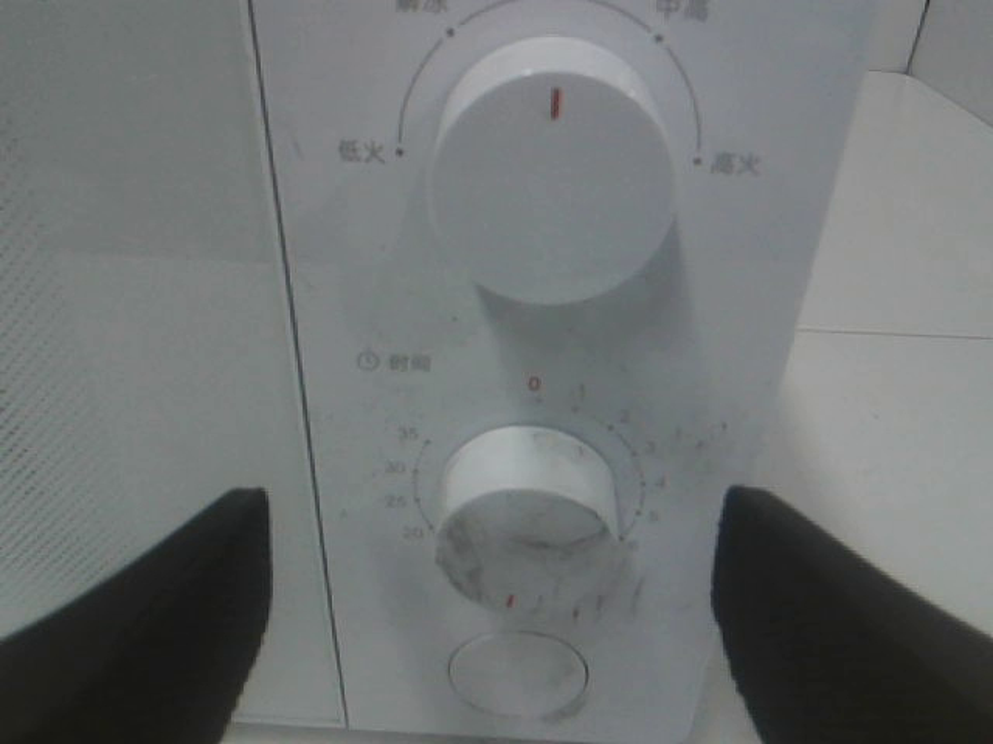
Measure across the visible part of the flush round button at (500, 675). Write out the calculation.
Real size ~ 3.5 cm
Opposite edges: (450, 675), (587, 675)
Apparent size = 587 - 450 = 137 px
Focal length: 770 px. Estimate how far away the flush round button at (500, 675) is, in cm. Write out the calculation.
Depth = focal length * real size / apparent size = 770 * 3.5 / 137 = 19.7 cm
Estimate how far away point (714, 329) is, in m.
0.14
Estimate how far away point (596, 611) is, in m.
0.18
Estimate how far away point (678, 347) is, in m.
0.14
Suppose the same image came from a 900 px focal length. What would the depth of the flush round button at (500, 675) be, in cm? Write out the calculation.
Depth = focal length * real size / apparent size = 900 * 3.5 / 137 = 23.0 cm
